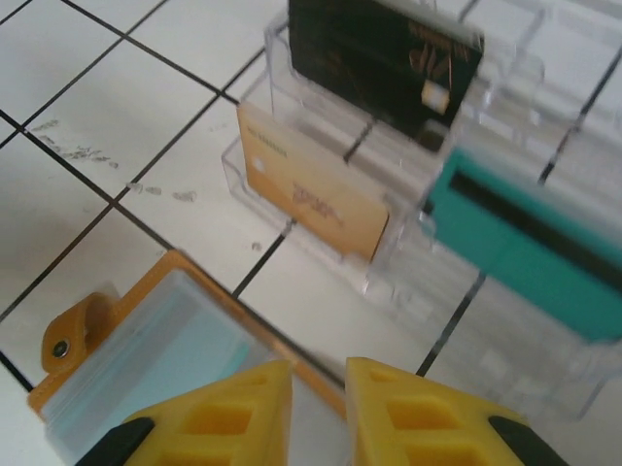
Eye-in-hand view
What movement along the gripper's own three axes takes its tips to the gold card? 0.007 m right, 0.008 m up, 0.100 m forward
